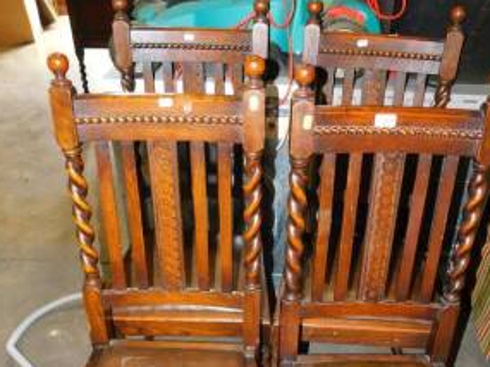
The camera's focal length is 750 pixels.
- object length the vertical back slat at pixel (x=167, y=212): 0.30m
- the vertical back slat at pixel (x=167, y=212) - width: 0.05m
